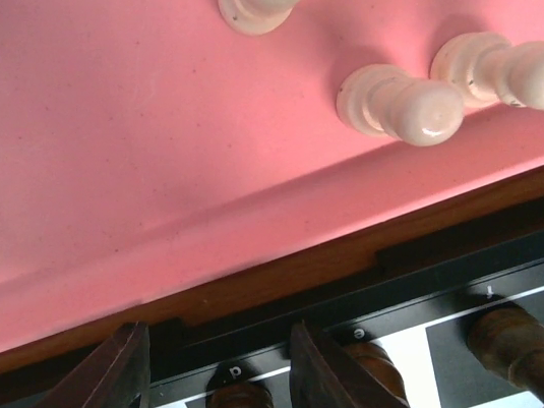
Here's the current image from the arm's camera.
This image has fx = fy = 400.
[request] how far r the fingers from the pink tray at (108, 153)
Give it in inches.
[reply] Around 2.1 inches
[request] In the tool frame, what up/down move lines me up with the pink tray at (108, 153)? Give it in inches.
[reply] Up: 1.7 inches
